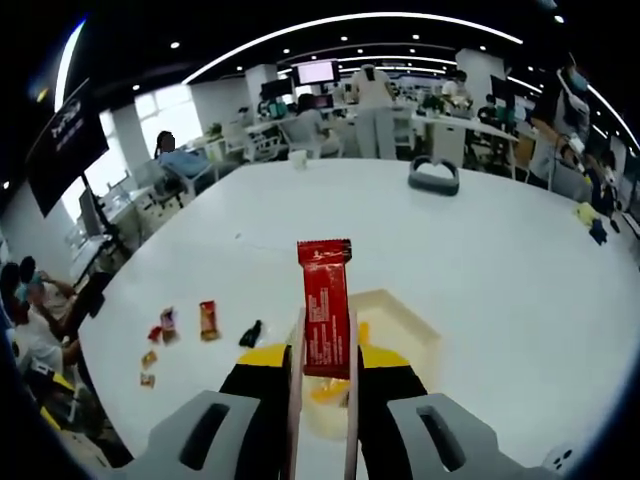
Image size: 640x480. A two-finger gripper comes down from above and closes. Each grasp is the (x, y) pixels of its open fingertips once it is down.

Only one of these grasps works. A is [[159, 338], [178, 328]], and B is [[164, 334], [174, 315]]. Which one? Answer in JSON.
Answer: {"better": "A", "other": "too_narrow"}

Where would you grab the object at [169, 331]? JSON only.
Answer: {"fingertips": [[159, 337], [179, 328]]}

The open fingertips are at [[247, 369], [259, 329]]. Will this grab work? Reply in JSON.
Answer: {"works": false, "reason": "finger_hits_object"}

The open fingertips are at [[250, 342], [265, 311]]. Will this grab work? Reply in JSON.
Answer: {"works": false, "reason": "finger_hits_object"}

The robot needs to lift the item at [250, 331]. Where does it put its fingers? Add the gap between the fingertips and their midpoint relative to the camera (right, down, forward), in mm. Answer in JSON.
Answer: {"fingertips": [[248, 353], [262, 316]], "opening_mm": 71, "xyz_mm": [-108, 138, 307]}

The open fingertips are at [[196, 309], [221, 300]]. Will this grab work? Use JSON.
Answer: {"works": true}

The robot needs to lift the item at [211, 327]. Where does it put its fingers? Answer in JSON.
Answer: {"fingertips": [[199, 324], [220, 316]]}

